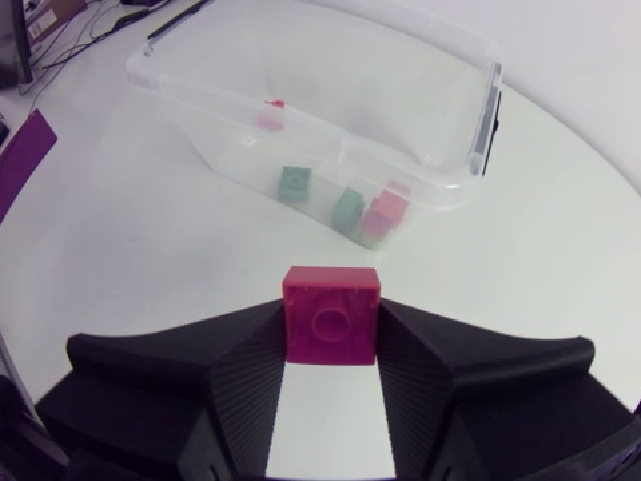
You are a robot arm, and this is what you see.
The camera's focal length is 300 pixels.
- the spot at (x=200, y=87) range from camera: 0.165 metres
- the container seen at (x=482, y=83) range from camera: 0.204 metres
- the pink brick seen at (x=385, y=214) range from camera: 0.219 metres
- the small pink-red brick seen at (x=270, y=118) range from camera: 0.154 metres
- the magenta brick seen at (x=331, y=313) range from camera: 0.093 metres
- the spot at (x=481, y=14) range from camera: 0.347 metres
